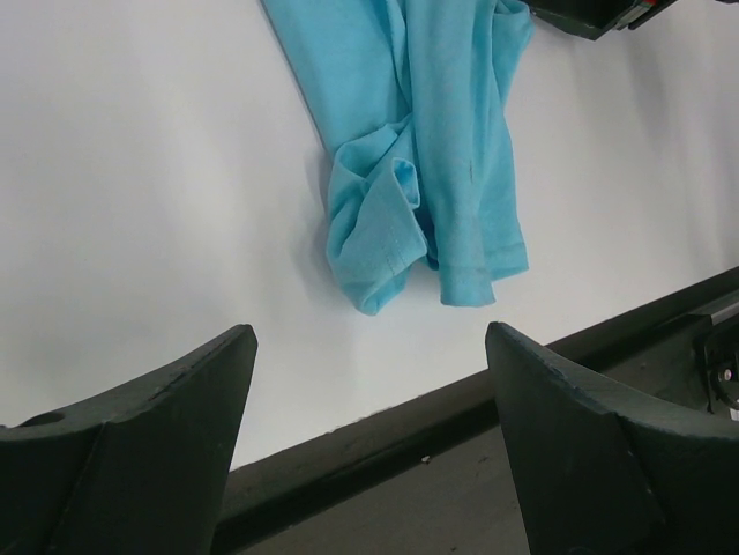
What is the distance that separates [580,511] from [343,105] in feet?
0.670

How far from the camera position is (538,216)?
30.6 cm

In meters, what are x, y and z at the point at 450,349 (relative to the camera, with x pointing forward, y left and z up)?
(0.275, -0.052, -0.046)

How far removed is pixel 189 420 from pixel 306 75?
182 millimetres

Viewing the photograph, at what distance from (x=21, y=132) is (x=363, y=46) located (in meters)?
0.156

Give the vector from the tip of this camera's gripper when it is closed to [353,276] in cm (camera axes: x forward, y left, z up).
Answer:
(6.3, 0.3, 1.6)

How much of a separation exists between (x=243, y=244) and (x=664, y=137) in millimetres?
347

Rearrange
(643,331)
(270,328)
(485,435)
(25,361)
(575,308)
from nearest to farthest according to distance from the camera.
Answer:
(25,361)
(270,328)
(485,435)
(575,308)
(643,331)

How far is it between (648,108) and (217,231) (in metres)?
0.342

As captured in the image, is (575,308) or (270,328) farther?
(575,308)

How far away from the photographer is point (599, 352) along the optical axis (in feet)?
1.116

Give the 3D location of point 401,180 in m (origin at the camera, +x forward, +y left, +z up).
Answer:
(0.223, -0.018, 0.044)

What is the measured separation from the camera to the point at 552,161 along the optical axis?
311 millimetres

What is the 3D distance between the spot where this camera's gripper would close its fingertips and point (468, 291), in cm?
9.1

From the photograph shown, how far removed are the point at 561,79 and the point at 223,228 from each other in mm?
250

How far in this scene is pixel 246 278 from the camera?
0.725ft

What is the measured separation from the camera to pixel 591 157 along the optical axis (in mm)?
328

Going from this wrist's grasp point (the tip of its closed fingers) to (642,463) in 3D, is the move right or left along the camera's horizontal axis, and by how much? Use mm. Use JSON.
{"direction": "right", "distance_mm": 42}

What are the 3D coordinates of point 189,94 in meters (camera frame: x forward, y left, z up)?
(0.209, 0.077, 0.080)

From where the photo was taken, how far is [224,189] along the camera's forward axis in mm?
216

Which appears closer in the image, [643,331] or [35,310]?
[35,310]

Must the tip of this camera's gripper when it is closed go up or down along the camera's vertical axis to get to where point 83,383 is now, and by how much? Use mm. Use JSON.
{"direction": "down", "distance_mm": 27}

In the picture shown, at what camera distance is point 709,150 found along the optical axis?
396 millimetres

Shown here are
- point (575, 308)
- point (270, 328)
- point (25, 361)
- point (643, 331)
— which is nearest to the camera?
point (25, 361)

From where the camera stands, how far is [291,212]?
0.231 m

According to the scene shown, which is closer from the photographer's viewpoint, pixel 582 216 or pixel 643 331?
pixel 582 216

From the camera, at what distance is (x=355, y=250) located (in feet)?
0.702
